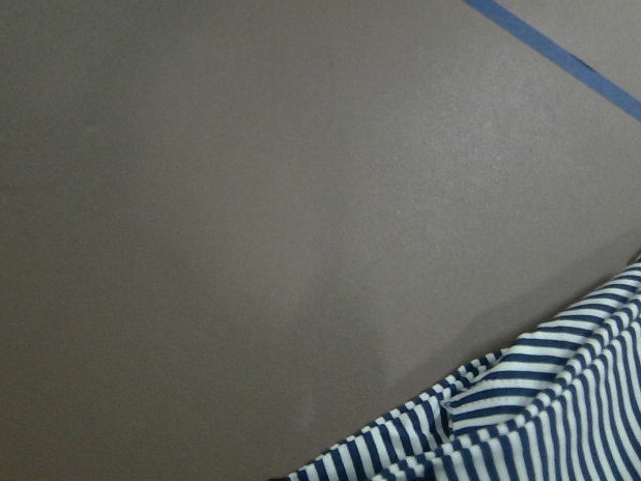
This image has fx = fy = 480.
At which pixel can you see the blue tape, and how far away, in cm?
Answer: column 567, row 63, 22 centimeters
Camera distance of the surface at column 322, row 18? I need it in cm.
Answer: 19 centimeters
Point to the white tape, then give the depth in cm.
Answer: I can't see the white tape here.
